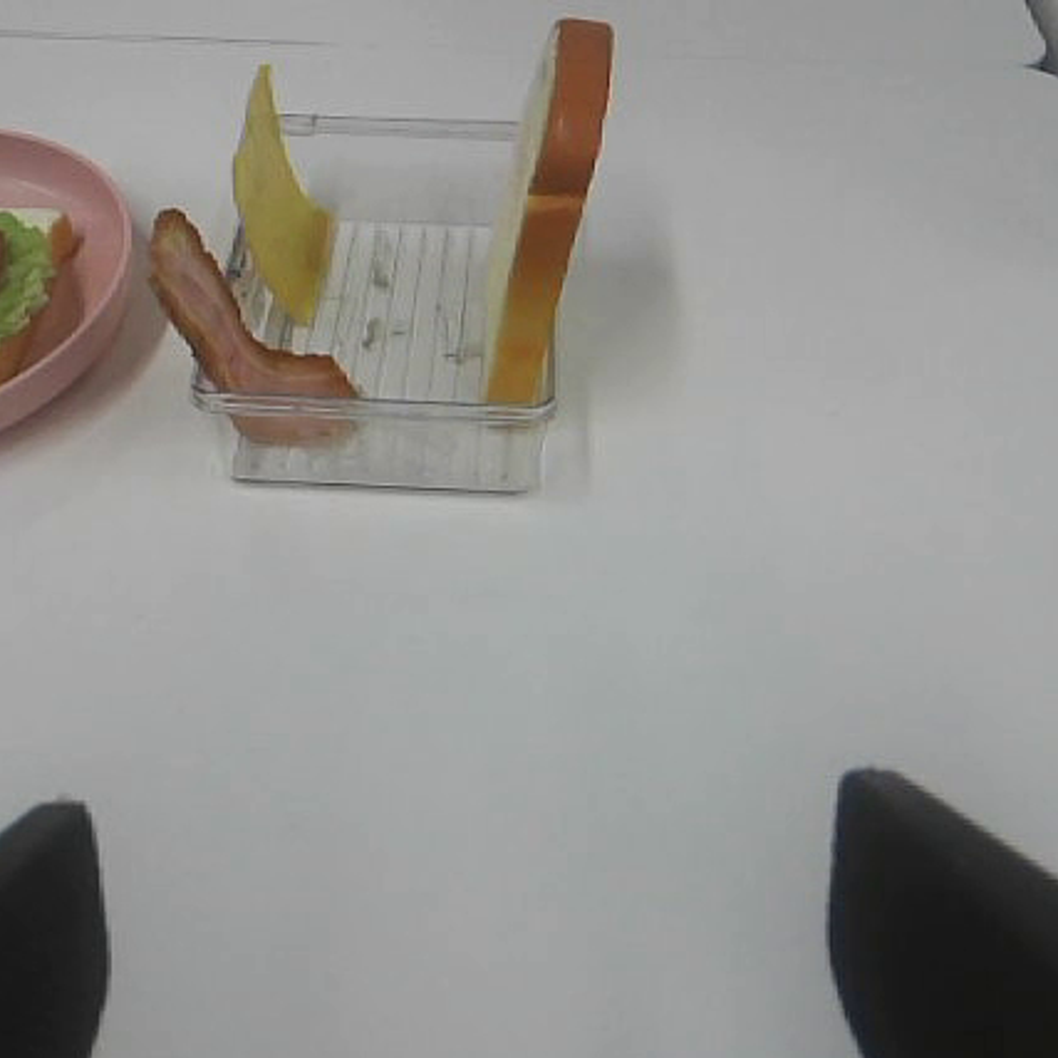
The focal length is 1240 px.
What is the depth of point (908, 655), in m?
0.425
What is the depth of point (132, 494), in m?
0.476
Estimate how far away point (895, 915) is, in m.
0.106
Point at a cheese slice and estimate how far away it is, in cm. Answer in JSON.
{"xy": [276, 184], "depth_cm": 52.8}
